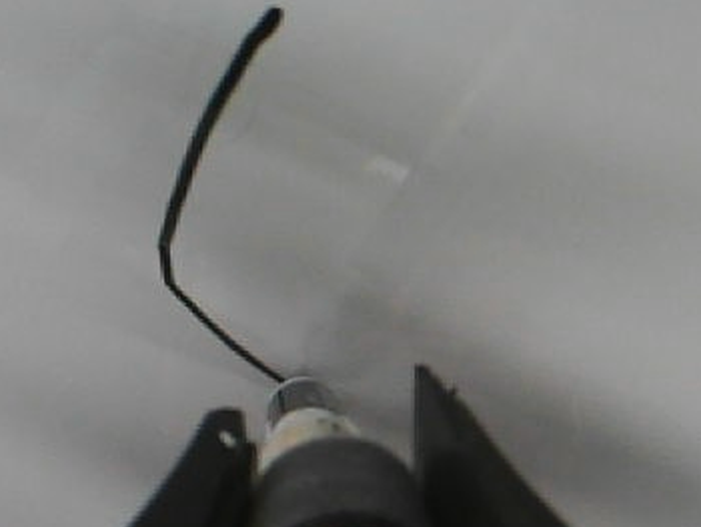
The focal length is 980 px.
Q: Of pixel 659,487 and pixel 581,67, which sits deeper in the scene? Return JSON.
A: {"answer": "pixel 659,487"}
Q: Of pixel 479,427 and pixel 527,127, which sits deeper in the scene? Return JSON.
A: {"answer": "pixel 527,127"}
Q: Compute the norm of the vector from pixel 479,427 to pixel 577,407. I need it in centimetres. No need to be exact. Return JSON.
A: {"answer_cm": 11}
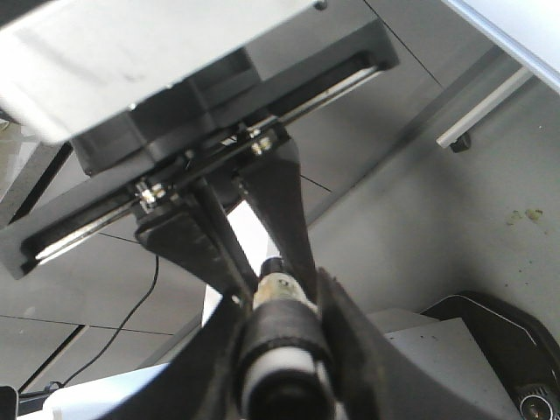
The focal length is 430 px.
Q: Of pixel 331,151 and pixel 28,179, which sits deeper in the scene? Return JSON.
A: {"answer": "pixel 331,151"}
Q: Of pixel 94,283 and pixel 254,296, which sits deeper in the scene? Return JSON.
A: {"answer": "pixel 94,283"}
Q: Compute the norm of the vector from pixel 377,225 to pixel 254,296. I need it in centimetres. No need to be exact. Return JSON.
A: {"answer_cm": 111}
